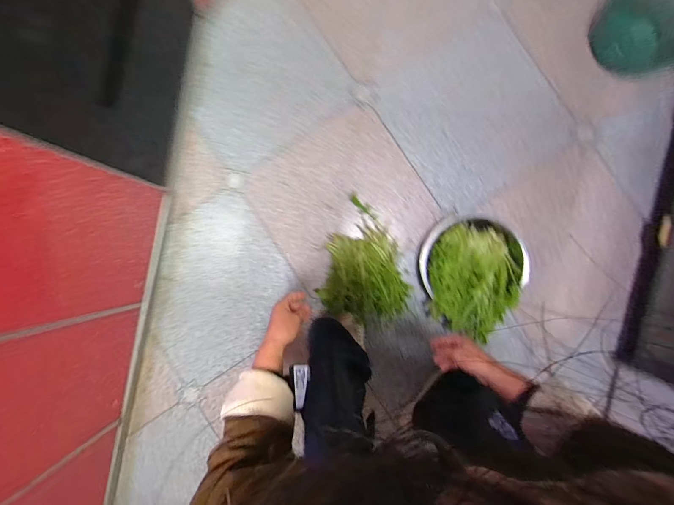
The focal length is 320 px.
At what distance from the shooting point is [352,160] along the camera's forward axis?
1144 millimetres

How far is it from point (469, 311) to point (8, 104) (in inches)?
47.84

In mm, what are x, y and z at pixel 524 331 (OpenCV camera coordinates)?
(654, 275, 1118)

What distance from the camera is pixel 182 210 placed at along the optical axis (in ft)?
3.770

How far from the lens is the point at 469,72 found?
1096 mm

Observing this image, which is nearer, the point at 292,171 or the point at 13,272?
the point at 13,272

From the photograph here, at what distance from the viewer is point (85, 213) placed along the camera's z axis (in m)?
0.768

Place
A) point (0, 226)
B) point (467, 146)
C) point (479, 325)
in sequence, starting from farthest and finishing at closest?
point (467, 146)
point (479, 325)
point (0, 226)

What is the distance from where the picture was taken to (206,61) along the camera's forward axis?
1110 millimetres

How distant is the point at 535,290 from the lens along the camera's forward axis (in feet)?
3.861

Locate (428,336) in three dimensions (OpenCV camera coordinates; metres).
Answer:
(0.324, 0.298, 1.130)

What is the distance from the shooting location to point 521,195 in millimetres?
1144

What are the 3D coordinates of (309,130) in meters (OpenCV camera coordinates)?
(-0.098, -0.441, 1.155)

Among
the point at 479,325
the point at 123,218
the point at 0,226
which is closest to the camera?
the point at 0,226

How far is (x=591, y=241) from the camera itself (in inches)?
44.57

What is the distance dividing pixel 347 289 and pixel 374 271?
0.352 feet

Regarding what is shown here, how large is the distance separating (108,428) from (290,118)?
1.219 meters

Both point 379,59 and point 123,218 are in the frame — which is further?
point 379,59

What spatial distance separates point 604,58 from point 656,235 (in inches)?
26.66

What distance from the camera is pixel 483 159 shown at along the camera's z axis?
1.122 m

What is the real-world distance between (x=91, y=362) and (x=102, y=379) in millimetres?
107

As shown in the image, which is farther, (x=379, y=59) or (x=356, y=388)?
(x=379, y=59)

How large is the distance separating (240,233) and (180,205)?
0.785 feet
